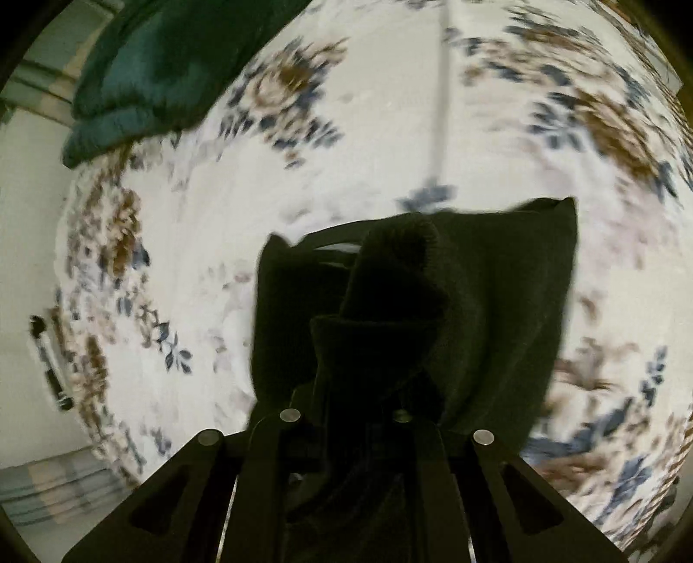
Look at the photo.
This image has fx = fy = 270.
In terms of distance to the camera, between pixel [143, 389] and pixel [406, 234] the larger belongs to pixel [143, 389].
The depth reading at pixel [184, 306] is 22.2 centimetres.
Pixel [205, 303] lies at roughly 21.5 centimetres from the camera.
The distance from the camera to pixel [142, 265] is 24.4 centimetres.
